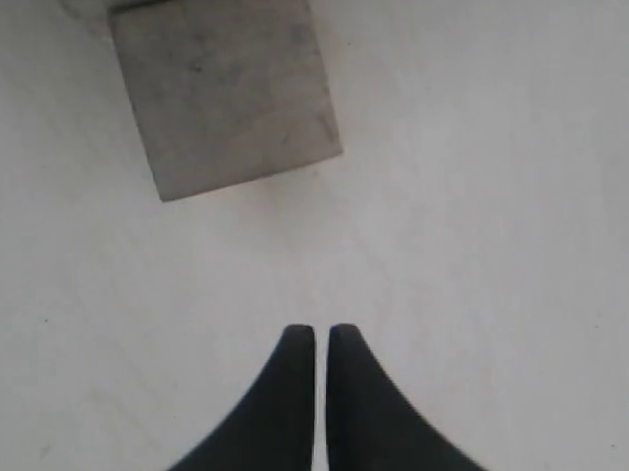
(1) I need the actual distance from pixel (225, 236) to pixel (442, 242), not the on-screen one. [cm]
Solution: Looks like 6.1 cm.
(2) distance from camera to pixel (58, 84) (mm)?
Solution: I'd say 141 mm.
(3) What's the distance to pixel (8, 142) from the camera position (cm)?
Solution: Roughly 14.1 cm from the viewpoint.
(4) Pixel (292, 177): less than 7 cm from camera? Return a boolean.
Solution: False
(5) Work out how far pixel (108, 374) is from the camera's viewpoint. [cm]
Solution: Somewhere near 15.1 cm.
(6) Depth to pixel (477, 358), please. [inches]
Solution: I'd estimate 6.3 in.
